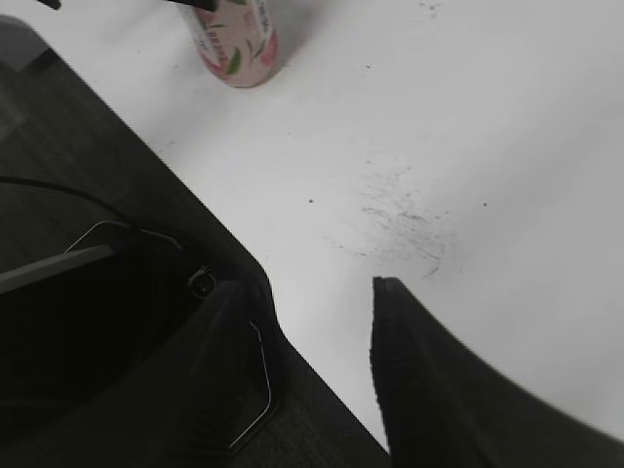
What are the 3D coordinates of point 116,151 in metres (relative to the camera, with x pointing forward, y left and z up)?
(1.127, 0.463, 0.150)

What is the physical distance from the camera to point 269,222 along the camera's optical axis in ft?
1.282

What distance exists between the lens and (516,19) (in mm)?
410

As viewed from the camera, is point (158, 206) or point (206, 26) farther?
point (158, 206)

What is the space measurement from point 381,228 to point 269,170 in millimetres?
104

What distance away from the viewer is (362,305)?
0.375 meters

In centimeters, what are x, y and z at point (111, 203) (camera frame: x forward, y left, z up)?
(110.8, 46.7, 2.8)

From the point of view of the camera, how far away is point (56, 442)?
60 millimetres

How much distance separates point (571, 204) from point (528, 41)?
0.142m

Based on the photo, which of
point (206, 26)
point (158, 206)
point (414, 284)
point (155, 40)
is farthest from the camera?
point (158, 206)

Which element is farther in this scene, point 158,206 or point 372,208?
point 158,206

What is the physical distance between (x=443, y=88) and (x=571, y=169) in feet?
0.397

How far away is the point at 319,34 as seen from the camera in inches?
16.42

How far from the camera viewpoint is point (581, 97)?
1.293 ft

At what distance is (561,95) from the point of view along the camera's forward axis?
15.57 inches

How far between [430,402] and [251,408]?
981 mm

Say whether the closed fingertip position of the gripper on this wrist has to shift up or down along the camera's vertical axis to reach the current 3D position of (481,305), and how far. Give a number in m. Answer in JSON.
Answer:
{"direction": "down", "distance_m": 0.044}

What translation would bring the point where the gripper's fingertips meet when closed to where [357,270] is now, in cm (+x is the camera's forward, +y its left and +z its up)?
(25.9, -3.5, -1.8)

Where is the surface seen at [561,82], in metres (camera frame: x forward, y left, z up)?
(0.397, -0.203, 0.110)

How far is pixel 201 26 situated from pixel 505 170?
25.5 cm

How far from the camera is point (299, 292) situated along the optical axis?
1.247 feet

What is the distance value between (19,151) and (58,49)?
86.1 cm

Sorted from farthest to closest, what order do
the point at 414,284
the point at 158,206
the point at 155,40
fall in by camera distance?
the point at 158,206, the point at 155,40, the point at 414,284

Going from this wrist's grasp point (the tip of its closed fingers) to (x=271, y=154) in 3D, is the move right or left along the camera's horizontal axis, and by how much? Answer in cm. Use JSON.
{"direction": "left", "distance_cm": 3.5}

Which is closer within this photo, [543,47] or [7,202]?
[543,47]

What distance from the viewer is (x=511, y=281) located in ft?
1.219

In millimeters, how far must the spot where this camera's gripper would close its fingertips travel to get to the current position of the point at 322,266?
262
